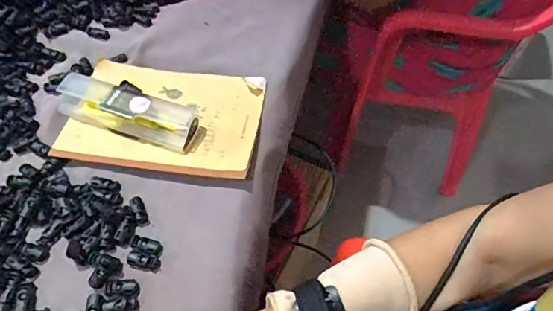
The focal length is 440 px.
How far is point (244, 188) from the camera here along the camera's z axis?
0.45m

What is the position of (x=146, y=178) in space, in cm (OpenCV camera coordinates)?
(-13.4, 2.4, 45.1)

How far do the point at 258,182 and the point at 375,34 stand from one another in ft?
1.28

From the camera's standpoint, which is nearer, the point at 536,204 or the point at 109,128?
the point at 536,204

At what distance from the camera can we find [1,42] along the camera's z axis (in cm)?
53.7

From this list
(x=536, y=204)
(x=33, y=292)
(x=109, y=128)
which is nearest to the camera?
(x=536, y=204)

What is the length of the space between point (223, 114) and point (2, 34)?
299mm

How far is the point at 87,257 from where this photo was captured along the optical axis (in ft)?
1.30

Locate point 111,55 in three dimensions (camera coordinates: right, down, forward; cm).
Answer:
(-20.9, -12.7, 55.3)

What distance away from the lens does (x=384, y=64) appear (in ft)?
2.58

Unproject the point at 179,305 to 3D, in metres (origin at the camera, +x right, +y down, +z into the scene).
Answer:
(-0.085, 0.132, 0.383)

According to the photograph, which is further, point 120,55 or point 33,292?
point 120,55

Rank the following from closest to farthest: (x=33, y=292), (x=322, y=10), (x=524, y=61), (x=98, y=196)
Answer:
(x=33, y=292) → (x=98, y=196) → (x=322, y=10) → (x=524, y=61)

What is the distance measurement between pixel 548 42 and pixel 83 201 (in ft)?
4.24

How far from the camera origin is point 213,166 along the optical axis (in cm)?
45.3

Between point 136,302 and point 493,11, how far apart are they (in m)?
0.69

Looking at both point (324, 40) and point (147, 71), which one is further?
point (324, 40)

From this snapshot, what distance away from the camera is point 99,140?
472mm

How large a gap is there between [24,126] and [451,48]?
2.068 ft

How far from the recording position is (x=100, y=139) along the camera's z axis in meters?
0.47

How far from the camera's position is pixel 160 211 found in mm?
434

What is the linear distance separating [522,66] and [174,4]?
110.8 cm

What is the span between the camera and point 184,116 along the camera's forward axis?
46.8cm
